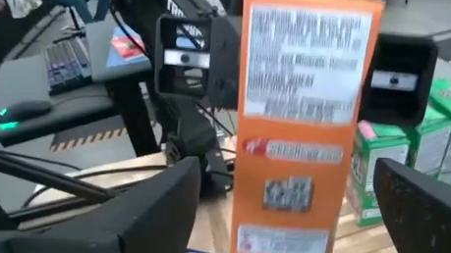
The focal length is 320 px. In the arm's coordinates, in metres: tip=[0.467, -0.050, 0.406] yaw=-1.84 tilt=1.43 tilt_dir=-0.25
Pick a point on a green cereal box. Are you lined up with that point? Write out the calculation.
Green cereal box: at (380, 141)
Spot straight below the gripper: (290, 185)
Error right in the picture ≈ 0.095 m
Error up in the picture ≈ 0.166 m
Picture right, in the arm's axes = (cos(yaw), sin(yaw)) = (cos(-1.84), sin(-1.84)) = (-0.266, -0.964)
Picture up, in the arm's axes = (-sin(yaw), cos(yaw)) = (0.964, -0.266)
Move = error right × picture right + error up × picture up = 0.095 × (-0.266, -0.964) + 0.166 × (0.964, -0.266) = (0.135, -0.136) m
Goal = tip + move = (0.467, -0.050) + (0.135, -0.136) = (0.602, -0.186) m
Length of the move = √(0.135² + (-0.136)²) = 0.192 m
Lined up (within 0.02 m)? 0.192 ≥ 0.02, so no
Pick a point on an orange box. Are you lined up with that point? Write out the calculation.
Orange box: at (310, 26)
Spot straight below the gripper: (290, 185)
Error right in the picture ≈ 0.009 m
Error up in the picture ≈ 0.011 m
Picture right, in the arm's axes = (cos(yaw), sin(yaw)) = (cos(-1.84), sin(-1.84)) = (-0.266, -0.964)
Picture up, in the arm's axes = (-sin(yaw), cos(yaw)) = (0.964, -0.266)
Move = error right × picture right + error up × picture up = 0.009 × (-0.266, -0.964) + 0.011 × (0.964, -0.266) = (0.008, -0.012) m
Goal = tip + move = (0.467, -0.050) + (0.008, -0.012) = (0.475, -0.062) m
Length of the move = √(0.008² + (-0.012)²) = 0.014 m
Lined up (within 0.02 m)? 0.014 < 0.02, so yes
